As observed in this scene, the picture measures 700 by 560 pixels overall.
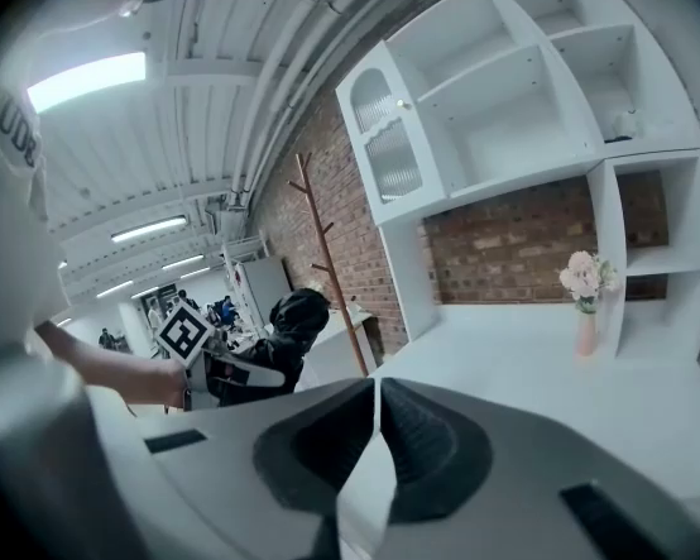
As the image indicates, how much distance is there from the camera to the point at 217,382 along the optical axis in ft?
0.74

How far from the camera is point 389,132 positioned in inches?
20.69

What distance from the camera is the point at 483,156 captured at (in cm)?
50.8

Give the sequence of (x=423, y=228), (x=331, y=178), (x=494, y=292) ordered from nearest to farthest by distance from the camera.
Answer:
(x=494, y=292)
(x=423, y=228)
(x=331, y=178)

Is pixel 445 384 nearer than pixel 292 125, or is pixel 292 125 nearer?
pixel 445 384

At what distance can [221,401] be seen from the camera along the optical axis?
0.23 meters

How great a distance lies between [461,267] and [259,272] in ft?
7.26

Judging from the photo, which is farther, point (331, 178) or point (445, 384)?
point (331, 178)

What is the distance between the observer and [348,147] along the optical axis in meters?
1.09

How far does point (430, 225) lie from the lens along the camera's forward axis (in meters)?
0.83

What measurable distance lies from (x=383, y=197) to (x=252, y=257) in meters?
3.44

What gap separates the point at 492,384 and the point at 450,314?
44.6cm

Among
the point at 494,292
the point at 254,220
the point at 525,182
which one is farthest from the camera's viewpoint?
the point at 254,220

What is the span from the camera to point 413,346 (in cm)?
71.1

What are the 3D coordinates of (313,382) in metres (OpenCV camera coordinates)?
(-0.256, 0.683, 1.202)

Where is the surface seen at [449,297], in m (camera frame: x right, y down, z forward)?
(0.487, 0.087, 0.862)

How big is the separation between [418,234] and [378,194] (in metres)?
0.30

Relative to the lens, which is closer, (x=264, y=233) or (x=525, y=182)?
(x=525, y=182)

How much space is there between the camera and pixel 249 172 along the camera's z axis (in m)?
1.96

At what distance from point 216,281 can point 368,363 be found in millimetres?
5240

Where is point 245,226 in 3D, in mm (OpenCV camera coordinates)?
(-2200, -1102, 3804)

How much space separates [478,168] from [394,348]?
120.3 cm

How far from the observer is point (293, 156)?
1.62 m
